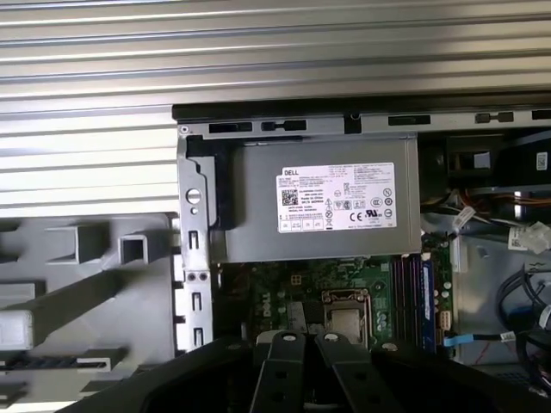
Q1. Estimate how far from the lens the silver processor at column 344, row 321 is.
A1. Looks like 14.3 in.

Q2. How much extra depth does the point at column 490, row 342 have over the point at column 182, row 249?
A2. About 6.9 in.

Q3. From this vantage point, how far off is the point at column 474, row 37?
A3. The point at column 474, row 37 sits about 14.4 in away.

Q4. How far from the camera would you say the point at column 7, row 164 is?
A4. I'd estimate 14.9 in.

